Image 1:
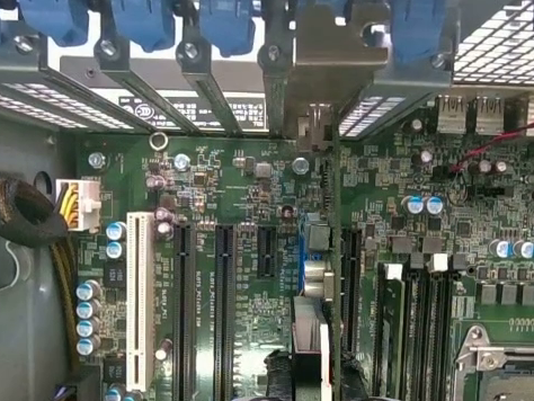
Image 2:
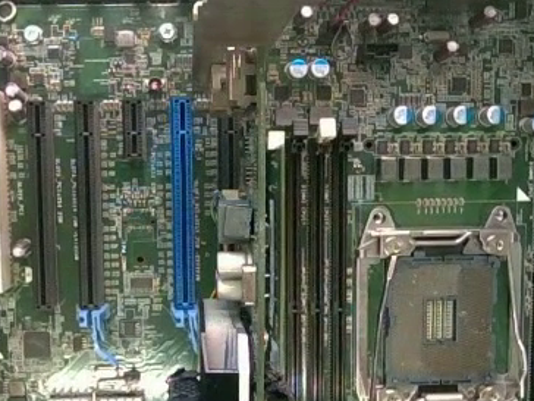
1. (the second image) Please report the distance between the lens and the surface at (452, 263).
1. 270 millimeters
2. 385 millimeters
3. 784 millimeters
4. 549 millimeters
1. 270 millimeters
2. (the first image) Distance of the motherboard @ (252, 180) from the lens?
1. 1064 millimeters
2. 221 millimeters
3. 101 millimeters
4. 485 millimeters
2. 221 millimeters
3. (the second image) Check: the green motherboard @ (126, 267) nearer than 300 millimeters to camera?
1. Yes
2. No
1. Yes
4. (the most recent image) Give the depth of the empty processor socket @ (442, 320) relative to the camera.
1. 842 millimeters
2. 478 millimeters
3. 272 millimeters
3. 272 millimeters
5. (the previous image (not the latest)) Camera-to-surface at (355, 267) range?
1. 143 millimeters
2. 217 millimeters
2. 217 millimeters
